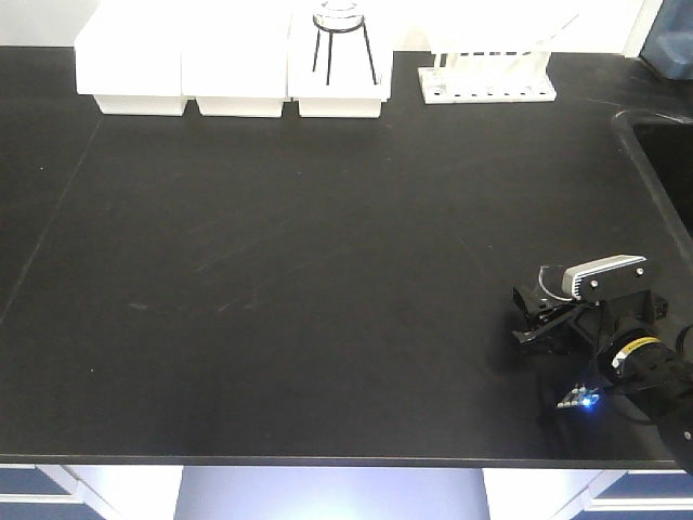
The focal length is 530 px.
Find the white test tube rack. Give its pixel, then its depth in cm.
(455, 77), 88.0 cm
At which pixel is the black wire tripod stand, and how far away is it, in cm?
(373, 72), 92.2 cm
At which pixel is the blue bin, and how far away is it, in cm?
(664, 49), 90.2 cm
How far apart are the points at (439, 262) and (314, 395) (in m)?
0.231
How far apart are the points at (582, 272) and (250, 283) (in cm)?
36.9
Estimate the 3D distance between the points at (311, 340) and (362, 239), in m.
0.167
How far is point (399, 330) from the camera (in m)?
0.604
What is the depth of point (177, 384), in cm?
56.5
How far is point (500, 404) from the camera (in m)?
0.548
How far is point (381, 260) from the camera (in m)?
0.677
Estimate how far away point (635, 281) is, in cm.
47.2
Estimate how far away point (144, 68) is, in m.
0.947
